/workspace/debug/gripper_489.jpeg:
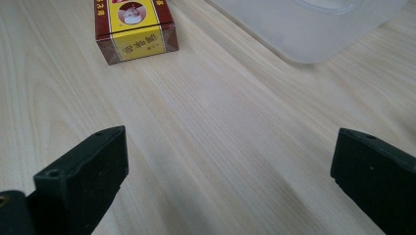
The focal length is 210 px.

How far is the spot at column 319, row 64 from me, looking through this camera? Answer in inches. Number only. 6.7
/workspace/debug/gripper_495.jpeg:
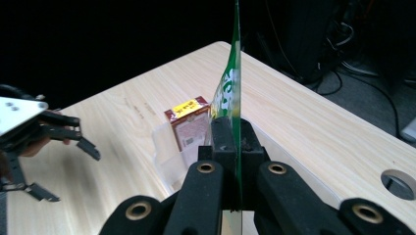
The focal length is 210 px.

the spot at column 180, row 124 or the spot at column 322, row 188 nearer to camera spot at column 322, row 188
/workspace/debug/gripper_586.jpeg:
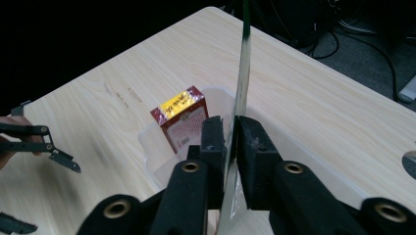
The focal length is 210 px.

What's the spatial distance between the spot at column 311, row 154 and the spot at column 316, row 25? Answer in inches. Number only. 53.2
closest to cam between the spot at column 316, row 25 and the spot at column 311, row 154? spot at column 311, row 154
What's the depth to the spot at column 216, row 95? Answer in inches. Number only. 11.4
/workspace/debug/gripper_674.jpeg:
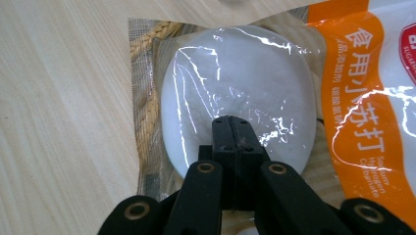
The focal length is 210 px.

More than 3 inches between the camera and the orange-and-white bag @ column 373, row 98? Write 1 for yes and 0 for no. 1
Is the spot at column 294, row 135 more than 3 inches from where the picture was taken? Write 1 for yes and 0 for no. 1
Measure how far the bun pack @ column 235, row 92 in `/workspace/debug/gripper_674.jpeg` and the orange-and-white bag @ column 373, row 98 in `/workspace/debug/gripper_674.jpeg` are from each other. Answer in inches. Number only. 3.2
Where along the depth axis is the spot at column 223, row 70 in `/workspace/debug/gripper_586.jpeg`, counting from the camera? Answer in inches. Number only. 16.8
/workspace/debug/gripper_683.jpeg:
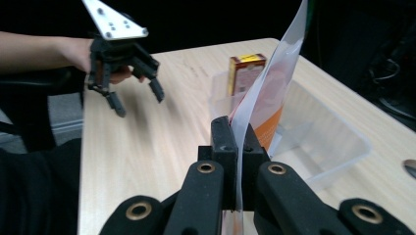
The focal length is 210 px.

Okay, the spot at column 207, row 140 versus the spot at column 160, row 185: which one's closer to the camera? spot at column 160, row 185
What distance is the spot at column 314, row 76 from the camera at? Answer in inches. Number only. 21.8
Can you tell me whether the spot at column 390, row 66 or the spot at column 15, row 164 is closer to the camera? spot at column 15, row 164
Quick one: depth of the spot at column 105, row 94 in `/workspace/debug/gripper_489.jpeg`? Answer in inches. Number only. 6.2
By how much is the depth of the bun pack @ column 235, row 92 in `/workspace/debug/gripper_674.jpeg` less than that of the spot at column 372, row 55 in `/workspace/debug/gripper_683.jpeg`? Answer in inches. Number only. 41.1
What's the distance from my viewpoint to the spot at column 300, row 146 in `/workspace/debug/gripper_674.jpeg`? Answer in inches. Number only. 4.6
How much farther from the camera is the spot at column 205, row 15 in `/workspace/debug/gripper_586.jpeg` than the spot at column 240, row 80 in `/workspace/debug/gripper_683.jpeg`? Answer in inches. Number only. 7.0
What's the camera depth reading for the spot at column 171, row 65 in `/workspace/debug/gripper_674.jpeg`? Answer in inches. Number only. 5.3
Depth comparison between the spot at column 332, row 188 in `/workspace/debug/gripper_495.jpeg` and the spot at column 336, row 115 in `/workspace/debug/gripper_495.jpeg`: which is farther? spot at column 336, row 115 in `/workspace/debug/gripper_495.jpeg`
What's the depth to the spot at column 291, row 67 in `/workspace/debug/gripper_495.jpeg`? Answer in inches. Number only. 55.8
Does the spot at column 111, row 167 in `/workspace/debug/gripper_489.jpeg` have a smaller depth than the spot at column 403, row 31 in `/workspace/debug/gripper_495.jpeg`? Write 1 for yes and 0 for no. 1
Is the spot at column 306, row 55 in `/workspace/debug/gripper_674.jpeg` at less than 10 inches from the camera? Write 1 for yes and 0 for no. 1
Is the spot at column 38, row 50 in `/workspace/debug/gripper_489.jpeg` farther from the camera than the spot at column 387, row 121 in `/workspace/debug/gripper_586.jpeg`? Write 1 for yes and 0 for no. 0
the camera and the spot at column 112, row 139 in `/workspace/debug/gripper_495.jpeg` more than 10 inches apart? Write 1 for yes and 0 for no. 1
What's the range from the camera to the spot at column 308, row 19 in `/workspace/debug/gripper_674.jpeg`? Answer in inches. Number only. 6.2
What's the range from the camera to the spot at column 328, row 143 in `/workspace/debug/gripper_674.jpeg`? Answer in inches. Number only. 4.8
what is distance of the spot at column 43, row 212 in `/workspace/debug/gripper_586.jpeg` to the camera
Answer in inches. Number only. 12.2
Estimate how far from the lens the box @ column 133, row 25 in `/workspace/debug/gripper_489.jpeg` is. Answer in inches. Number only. 6.3
